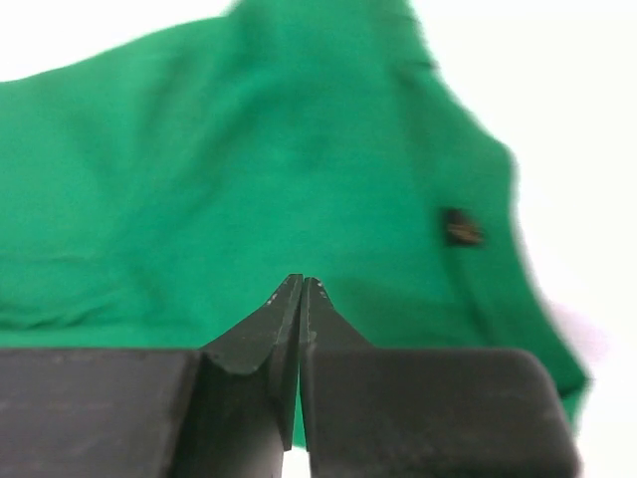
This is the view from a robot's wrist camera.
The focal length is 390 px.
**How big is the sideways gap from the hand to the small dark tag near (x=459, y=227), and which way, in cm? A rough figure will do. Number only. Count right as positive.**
+6

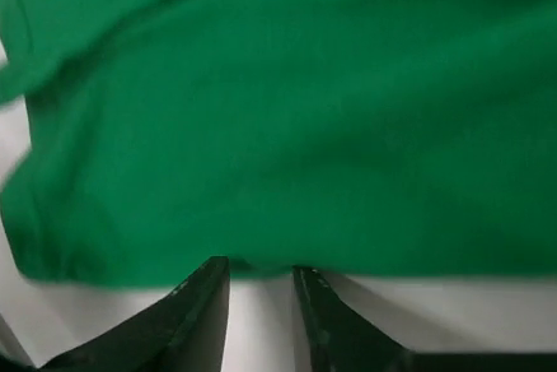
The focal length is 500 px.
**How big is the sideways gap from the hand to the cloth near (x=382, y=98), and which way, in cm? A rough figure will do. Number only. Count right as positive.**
+3

